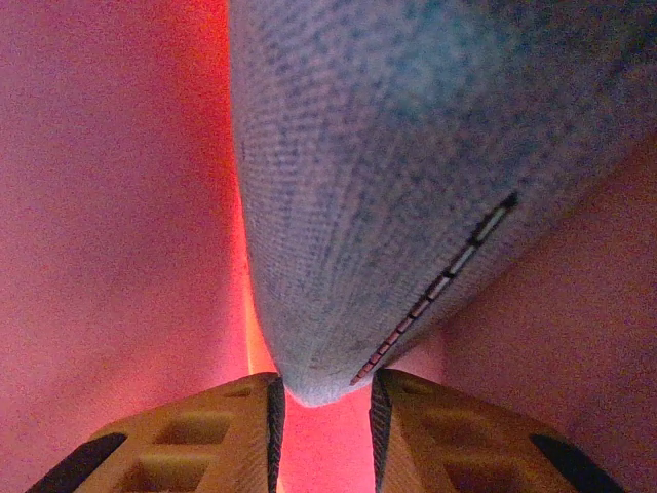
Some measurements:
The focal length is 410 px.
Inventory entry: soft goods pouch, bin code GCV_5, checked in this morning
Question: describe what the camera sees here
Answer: A large blue-grey woven fabric item fills the upper part of the view and narrows to a rounded end near two yellow-brown gripper fingers with dark ridged pads. A dark line broken up by pale segments runs diagonally along the fabric. The surroundings are pink and purple with a bright red-orange strip, and the image is grainy.

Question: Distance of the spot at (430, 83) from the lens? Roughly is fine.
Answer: 43mm

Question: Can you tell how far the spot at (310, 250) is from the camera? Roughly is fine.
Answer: 63mm

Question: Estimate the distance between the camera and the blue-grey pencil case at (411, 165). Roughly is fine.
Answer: 49mm

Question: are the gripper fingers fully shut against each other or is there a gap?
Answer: There's a gap between the two fingers.

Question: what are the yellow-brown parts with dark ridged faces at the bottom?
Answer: gripper fingers

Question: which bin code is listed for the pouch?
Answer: The bin code listed is GCV_5.

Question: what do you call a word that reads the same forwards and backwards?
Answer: a palindrome

